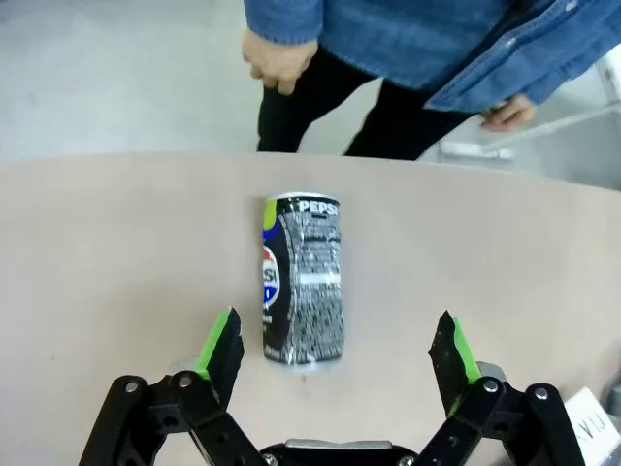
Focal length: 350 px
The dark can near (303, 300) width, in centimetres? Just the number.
5
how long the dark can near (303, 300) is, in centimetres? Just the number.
11
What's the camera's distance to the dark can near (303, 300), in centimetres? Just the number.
22
